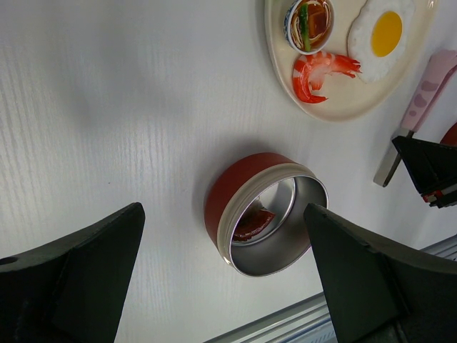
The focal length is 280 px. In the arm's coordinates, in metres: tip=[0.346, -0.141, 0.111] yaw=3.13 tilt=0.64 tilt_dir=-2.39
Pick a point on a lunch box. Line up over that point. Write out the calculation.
Lunch box: at (223, 207)
Spot straight below the gripper: (169, 151)
Gap right in the image ≈ 0.033 m
Gap up in the image ≈ -0.044 m
Image right, in the arm's axes = (cos(yaw), sin(yaw)) = (cos(3.13), sin(3.13)) = (-1.000, 0.012)
Image up, in the arm's axes = (-sin(yaw), cos(yaw)) = (-0.012, -1.000)
Move = gap right × image right + gap up × image up = 0.033 × (-1.000, 0.012) + (-0.044) × (-0.012, -1.000) = (-0.032, 0.044) m
New position = tip + move = (0.346, -0.141) + (-0.032, 0.044) = (0.314, -0.097) m
Length of the move = √((-0.032)² + 0.044²) = 0.054 m
Lined up to begin with (within 0.02 m)? 0.054 ≥ 0.02, so no
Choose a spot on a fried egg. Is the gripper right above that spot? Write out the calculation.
Fried egg: at (382, 36)
Spot straight below the gripper: (169, 151)
Gap right in the image ≈ 0.210 m
Gap up in the image ≈ 0.090 m
Image right, in the arm's axes = (cos(yaw), sin(yaw)) = (cos(3.13), sin(3.13)) = (-1.000, 0.012)
Image up, in the arm's axes = (-sin(yaw), cos(yaw)) = (-0.012, -1.000)
Move = gap right × image right + gap up × image up = 0.210 × (-1.000, 0.012) + 0.090 × (-0.012, -1.000) = (-0.211, -0.087) m
New position = tip + move = (0.346, -0.141) + (-0.211, -0.087) = (0.135, -0.228) m
Length of the move = √((-0.211)² + (-0.087)²) = 0.228 m
Lined up (within 0.02 m)? 0.228 ≥ 0.02, so no
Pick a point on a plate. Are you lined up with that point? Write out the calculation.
Plate: at (357, 102)
Spot straight below the gripper: (169, 151)
Gap right in the image ≈ 0.208 m
Gap up in the image ≈ 0.025 m
Image right, in the arm's axes = (cos(yaw), sin(yaw)) = (cos(3.13), sin(3.13)) = (-1.000, 0.012)
Image up, in the arm's axes = (-sin(yaw), cos(yaw)) = (-0.012, -1.000)
Move = gap right × image right + gap up × image up = 0.208 × (-1.000, 0.012) + 0.025 × (-0.012, -1.000) = (-0.208, -0.023) m
New position = tip + move = (0.346, -0.141) + (-0.208, -0.023) = (0.138, -0.164) m
Length of the move = √((-0.208)² + (-0.023)²) = 0.209 m
Lined up (within 0.02 m)? 0.209 ≥ 0.02, so no
